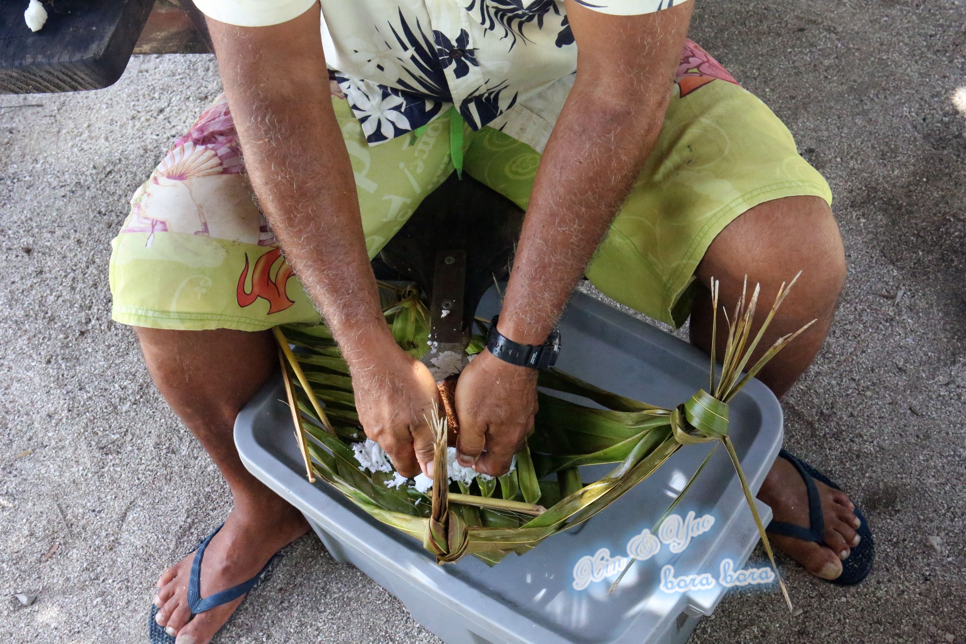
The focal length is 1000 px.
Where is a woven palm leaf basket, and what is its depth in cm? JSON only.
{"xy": [537, 462], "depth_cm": 99.6}
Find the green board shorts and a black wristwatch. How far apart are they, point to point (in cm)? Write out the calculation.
Green board shorts: pixel (637, 259), depth ≈ 100.4 cm
Black wristwatch: pixel (522, 350), depth ≈ 90.6 cm
Difference in the image plane ≈ 14.8 cm
Depth difference = 100.4 - 90.6 = 9.8 cm
Total distance = sqrt(difference in the image plane^2 + depth difference^2) = sqrt(14.8^2 + 9.8^2) = 17.8 cm
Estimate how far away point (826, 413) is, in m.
1.258
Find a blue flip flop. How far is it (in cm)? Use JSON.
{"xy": [818, 526], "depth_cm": 111.5}
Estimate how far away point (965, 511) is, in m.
1.158
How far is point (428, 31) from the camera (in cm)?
95.0
